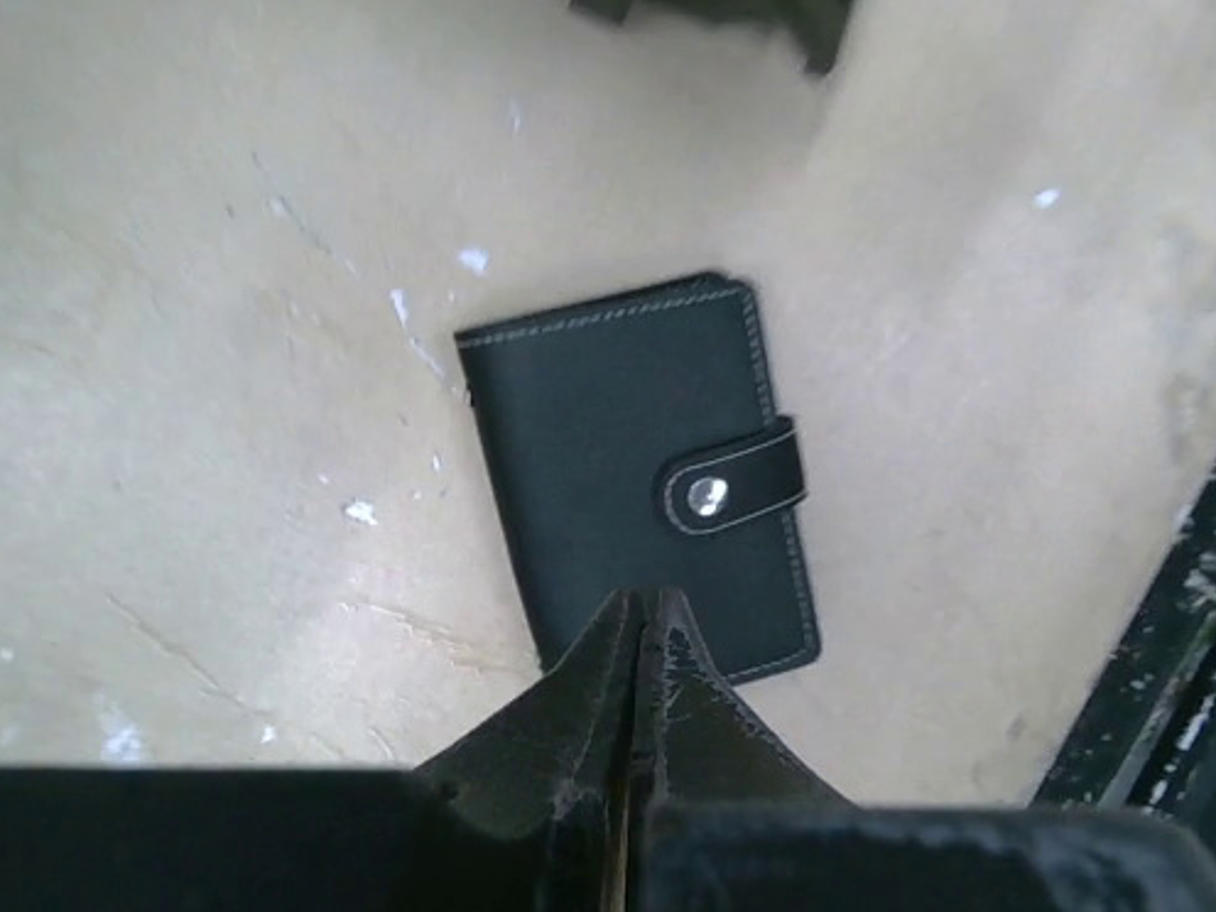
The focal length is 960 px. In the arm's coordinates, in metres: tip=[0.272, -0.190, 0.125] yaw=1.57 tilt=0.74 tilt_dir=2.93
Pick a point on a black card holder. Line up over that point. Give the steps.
Black card holder: at (636, 440)
Going straight down, the gripper lands at: (593, 512)
Gap right in the image ≈ 0.011 m
Gap up in the image ≈ 0.018 m
Image right, in the arm's axes = (cos(yaw), sin(yaw)) = (cos(1.57), sin(1.57)) = (0.001, 1.000)
Image up, in the arm's axes = (-sin(yaw), cos(yaw)) = (-1.000, 0.001)
Move = gap right × image right + gap up × image up = 0.011 × (0.001, 1.000) + 0.018 × (-1.000, 0.001) = (-0.018, 0.011) m
Goal = tip + move = (0.272, -0.190) + (-0.018, 0.011) = (0.254, -0.179) m
Distance to move = √((-0.018)² + 0.011²) = 0.021 m
Already lined up (within 0.02 m)? 0.021 ≥ 0.02, so no
